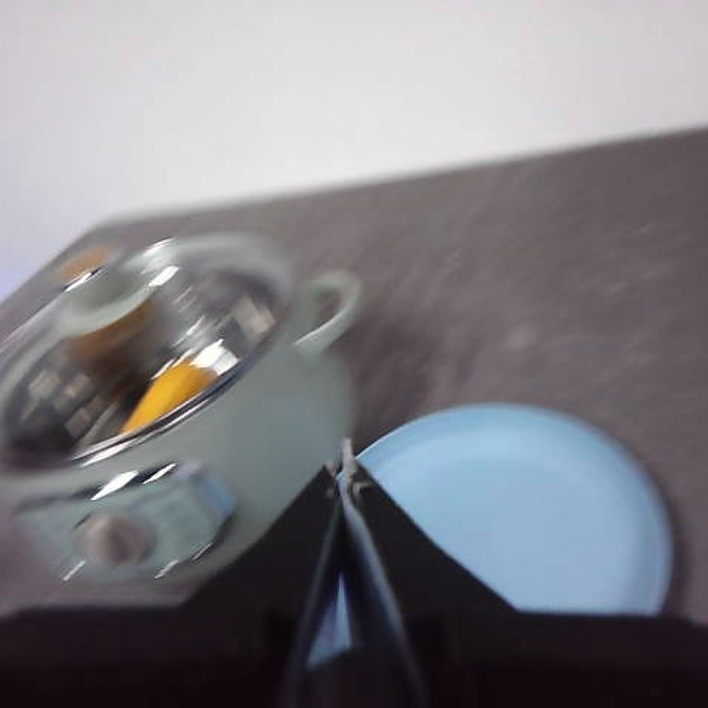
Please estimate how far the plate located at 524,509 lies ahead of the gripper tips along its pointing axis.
About 21.8 cm.

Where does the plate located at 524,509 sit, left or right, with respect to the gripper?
Right.

